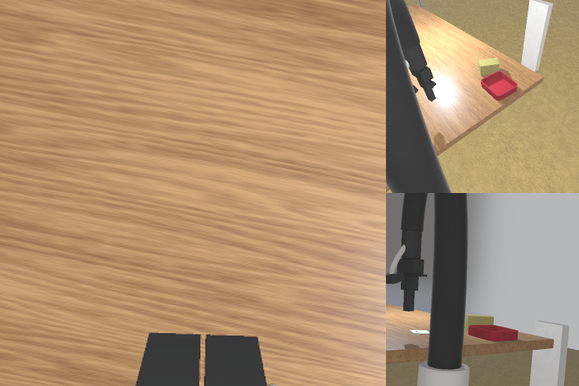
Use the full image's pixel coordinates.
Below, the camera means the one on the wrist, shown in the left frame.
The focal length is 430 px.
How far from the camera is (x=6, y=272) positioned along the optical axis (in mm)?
163

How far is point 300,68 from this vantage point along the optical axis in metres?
0.139

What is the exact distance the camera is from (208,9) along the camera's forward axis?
0.450ft

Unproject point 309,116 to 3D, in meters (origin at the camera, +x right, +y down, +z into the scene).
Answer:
(0.038, -0.025, 0.142)

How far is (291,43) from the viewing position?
0.452 feet

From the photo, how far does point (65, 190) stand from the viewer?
15.4 centimetres

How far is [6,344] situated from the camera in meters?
0.171

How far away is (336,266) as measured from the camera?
154mm

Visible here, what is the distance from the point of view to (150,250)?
15.7cm

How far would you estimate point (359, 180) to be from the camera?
146mm
